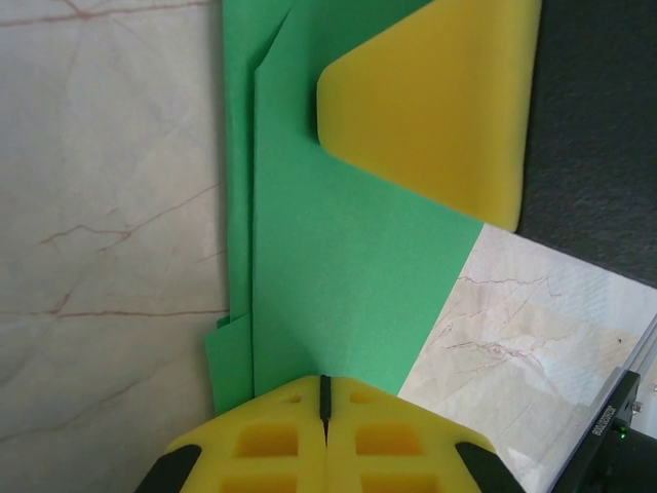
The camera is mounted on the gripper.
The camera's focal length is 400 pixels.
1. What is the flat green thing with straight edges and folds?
green paper
2. i need the depth for point (266,224)
Point (266,224) sits about 0.074 m away.
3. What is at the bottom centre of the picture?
a yellow robot gripper
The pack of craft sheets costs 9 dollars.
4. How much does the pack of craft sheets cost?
9 dollars
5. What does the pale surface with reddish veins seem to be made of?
marble or marble-look material
